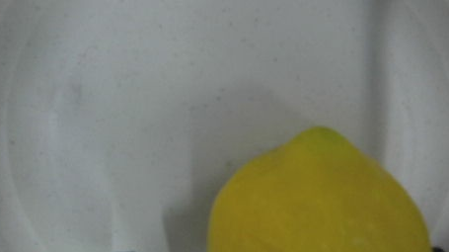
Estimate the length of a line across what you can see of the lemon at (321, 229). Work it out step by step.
Real span ~ 5.2 cm
Opposite edges: (209, 229), (426, 229)
Span in pixels = 426 - 209 = 217 px
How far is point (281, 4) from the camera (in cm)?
13.6
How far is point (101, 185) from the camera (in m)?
0.153
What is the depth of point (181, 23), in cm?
13.8
